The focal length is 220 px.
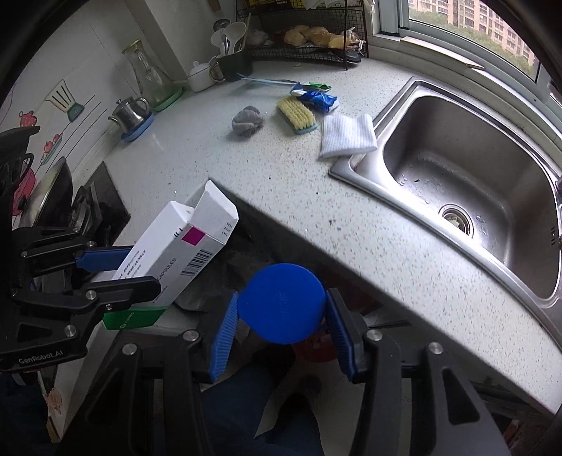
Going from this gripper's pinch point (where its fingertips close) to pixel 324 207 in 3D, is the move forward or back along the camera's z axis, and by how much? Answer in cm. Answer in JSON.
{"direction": "forward", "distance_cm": 10.7}

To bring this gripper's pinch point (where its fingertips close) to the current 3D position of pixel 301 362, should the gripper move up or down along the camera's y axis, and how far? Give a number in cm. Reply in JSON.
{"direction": "down", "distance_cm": 51.5}

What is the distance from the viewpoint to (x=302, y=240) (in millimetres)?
231

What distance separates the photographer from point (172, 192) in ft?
1.025

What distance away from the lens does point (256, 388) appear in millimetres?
429

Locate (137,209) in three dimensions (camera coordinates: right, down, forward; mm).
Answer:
(-260, -53, 321)

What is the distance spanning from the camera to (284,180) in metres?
0.265

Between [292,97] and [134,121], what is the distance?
0.480 m

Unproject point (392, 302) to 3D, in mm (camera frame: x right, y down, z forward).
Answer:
(108, 62, 185)

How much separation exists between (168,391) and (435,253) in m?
0.242

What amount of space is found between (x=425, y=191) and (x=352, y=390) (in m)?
0.847

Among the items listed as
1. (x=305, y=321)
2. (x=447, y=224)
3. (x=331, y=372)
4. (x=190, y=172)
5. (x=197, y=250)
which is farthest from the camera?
(x=331, y=372)

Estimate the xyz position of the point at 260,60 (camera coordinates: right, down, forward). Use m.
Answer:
(-0.070, -0.571, 0.506)

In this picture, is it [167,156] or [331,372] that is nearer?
[167,156]

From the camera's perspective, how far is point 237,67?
42.1 cm

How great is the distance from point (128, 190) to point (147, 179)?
0.196ft

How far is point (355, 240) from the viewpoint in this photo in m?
0.213

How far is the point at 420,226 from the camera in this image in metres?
0.201

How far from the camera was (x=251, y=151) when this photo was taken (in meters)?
0.305

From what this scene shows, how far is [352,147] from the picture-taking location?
0.779 feet

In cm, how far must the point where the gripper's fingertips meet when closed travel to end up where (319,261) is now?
11.7

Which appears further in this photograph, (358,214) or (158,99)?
(158,99)

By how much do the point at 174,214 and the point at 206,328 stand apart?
73 mm

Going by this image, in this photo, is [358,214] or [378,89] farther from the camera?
[378,89]

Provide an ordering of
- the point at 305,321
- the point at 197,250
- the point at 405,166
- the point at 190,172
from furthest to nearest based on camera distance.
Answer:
the point at 405,166 > the point at 190,172 > the point at 197,250 > the point at 305,321

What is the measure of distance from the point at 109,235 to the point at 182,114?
13.79 inches

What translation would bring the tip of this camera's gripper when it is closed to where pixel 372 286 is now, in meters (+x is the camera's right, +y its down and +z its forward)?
(0.086, 0.009, 0.064)
